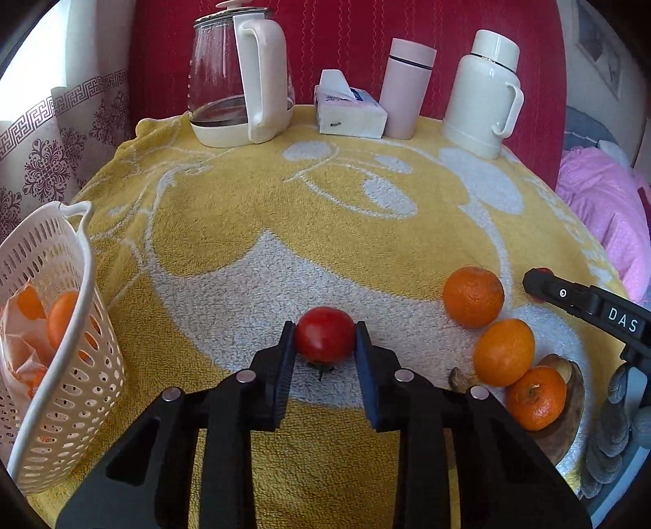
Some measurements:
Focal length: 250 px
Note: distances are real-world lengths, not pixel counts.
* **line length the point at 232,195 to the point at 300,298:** 11.4 centimetres
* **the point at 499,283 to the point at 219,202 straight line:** 21.5 centimetres
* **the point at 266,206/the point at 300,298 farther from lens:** the point at 266,206
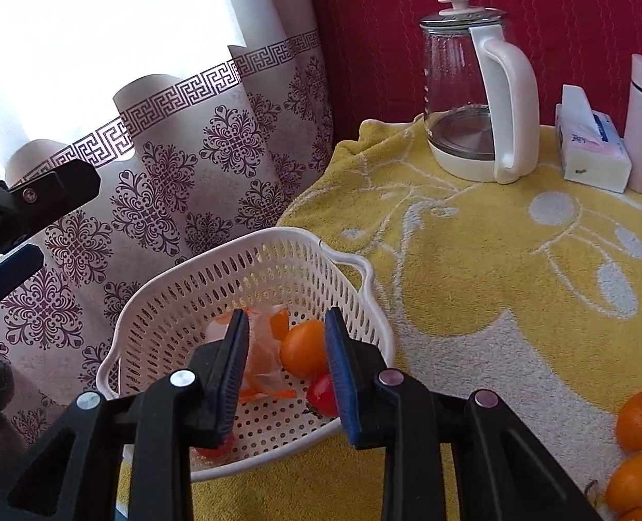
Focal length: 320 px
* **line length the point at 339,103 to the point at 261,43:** 33.5 centimetres
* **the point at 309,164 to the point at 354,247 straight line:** 51.1 centimetres
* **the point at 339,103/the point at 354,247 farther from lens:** the point at 339,103
